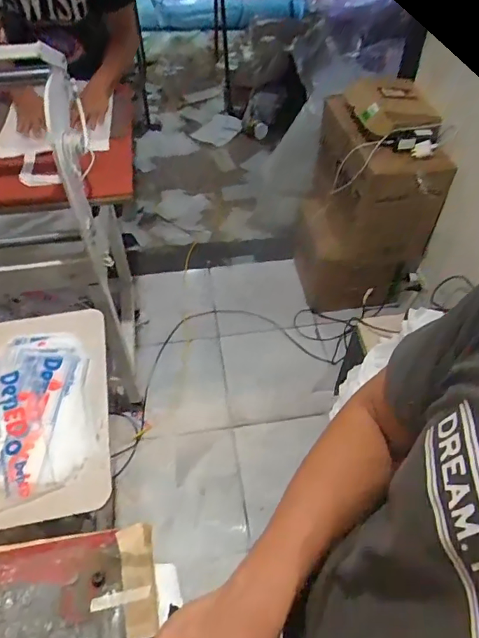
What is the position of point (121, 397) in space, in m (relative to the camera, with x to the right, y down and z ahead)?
(-0.396, 0.265, 1.597)

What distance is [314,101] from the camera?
5.944ft

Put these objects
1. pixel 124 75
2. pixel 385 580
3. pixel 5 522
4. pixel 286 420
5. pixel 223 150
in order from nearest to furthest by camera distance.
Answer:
pixel 385 580 < pixel 5 522 < pixel 286 420 < pixel 124 75 < pixel 223 150

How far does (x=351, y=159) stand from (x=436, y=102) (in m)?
0.27

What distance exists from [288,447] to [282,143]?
1.28 meters

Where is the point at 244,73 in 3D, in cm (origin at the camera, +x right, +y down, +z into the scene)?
(2.3, -122.5, 237.1)

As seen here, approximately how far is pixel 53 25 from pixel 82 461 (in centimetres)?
144.4

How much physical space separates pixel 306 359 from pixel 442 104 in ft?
3.01

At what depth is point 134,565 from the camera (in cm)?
52.6

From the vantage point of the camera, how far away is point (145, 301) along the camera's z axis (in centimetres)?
183.3

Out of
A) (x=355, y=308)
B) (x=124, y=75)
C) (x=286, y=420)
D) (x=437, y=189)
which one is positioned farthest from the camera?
(x=124, y=75)

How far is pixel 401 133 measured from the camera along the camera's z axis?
4.741 feet

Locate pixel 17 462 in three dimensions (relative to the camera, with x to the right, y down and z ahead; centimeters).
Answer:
(-34.4, 22.2, 73.5)

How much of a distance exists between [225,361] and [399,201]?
0.81 meters

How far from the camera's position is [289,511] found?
1.415 ft

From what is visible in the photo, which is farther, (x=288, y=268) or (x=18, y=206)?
(x=288, y=268)

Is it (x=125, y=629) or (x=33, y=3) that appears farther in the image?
(x=33, y=3)

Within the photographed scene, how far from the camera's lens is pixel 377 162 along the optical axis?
1.45m

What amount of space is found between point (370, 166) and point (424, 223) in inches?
10.54

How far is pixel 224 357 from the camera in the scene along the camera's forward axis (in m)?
1.78

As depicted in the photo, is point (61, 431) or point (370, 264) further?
point (370, 264)

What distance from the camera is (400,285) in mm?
1769

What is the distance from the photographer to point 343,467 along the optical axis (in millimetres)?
458
